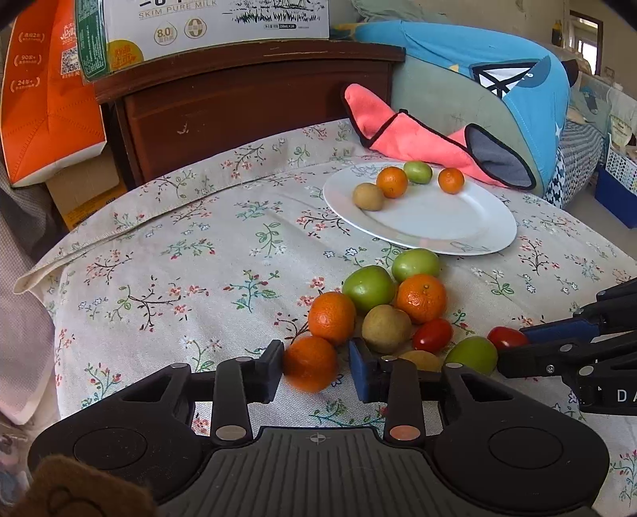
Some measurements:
Q1. Depth of the white plate at x=438, y=222 from the viewer?
A. 0.27 m
B. 0.54 m
A1. A. 0.27 m

Q2. Depth of the brown fruit at x=386, y=329 from the viewer?
A. 0.16 m
B. 0.31 m
C. 0.61 m
A2. A. 0.16 m

Q3. Depth of the green fruit at x=418, y=171 from the viewer?
A. 0.03 m
B. 0.15 m
C. 0.32 m
D. 0.07 m
A3. C. 0.32 m

Q4. Depth of the floral cloth at x=198, y=259 from the viewer?
A. 0.36 m
B. 0.24 m
A4. B. 0.24 m

Q5. Depth of the point at x=265, y=247 from the viewer?
A. 0.37 m
B. 0.85 m
C. 0.56 m
D. 0.25 m
A5. D. 0.25 m

Q6. Depth of the small orange at x=311, y=367 from the viewer?
A. 0.24 m
B. 0.13 m
C. 0.07 m
D. 0.44 m
A6. B. 0.13 m

Q7. Say the depth of the blue cushion at x=497, y=71.
A. 0.18 m
B. 0.30 m
A7. B. 0.30 m

